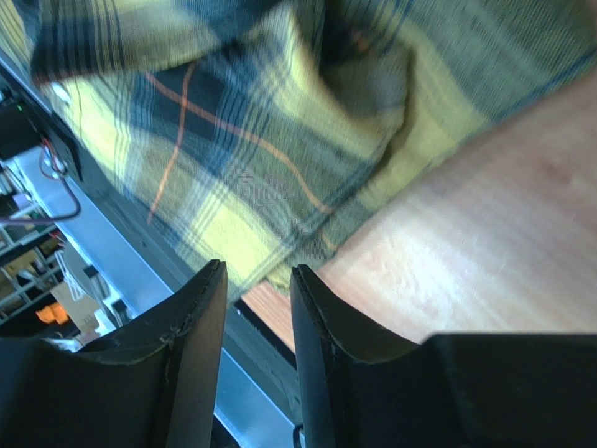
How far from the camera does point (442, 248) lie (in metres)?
0.167

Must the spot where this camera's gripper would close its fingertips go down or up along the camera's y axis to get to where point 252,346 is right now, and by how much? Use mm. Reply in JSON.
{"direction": "down", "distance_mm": 105}

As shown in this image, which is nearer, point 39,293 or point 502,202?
point 502,202

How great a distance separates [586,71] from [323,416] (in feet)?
0.336

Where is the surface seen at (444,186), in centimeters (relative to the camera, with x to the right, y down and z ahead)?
(5.2, -1.4, 15.0)

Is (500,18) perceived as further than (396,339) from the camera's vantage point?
Yes

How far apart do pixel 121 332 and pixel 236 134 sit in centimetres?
10.7

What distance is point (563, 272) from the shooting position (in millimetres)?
139

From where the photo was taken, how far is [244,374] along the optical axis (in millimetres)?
475

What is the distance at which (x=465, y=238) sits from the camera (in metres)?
0.158

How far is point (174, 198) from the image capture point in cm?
21.3

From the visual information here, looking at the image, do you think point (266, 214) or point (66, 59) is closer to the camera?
point (66, 59)

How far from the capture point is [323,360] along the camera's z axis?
2.66 inches

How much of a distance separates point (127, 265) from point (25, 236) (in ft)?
14.148

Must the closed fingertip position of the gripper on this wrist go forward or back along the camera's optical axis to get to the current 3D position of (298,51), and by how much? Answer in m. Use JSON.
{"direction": "back", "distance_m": 0.024}

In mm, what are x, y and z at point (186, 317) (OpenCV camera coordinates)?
(-25, 21, 88)

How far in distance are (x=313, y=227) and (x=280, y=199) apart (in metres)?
0.019

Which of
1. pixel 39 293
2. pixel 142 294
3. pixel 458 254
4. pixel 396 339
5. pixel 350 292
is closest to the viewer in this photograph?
pixel 396 339

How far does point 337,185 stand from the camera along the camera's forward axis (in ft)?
0.525

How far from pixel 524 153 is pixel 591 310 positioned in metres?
0.059

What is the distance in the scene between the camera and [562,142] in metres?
0.117

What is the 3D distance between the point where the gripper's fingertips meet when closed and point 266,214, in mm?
43

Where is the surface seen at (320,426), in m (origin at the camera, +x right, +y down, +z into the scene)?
(0.004, 0.036, 0.071)

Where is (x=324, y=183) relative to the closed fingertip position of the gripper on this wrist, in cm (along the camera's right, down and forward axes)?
(2.6, -3.3, 1.3)

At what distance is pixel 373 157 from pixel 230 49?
65 mm

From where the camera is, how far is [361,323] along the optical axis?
0.088 metres

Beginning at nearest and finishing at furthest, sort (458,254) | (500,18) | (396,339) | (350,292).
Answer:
(396,339)
(500,18)
(458,254)
(350,292)
